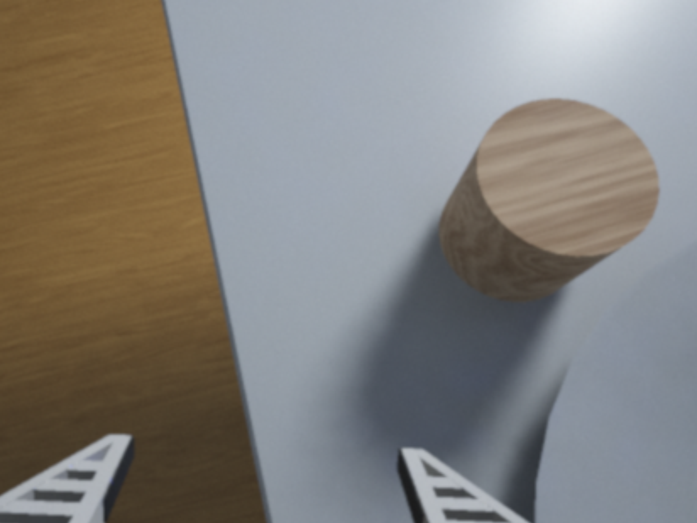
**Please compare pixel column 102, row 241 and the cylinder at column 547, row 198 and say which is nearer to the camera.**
cylinder at column 547, row 198

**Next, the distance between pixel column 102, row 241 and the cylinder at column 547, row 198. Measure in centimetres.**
84.6

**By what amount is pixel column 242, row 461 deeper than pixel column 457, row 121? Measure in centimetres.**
54.1

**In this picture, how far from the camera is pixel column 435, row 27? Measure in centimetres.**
27.3

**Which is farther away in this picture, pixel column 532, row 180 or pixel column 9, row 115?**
pixel column 9, row 115

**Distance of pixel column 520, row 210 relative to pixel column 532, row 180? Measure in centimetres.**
1.2

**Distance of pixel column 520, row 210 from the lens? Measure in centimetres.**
18.5

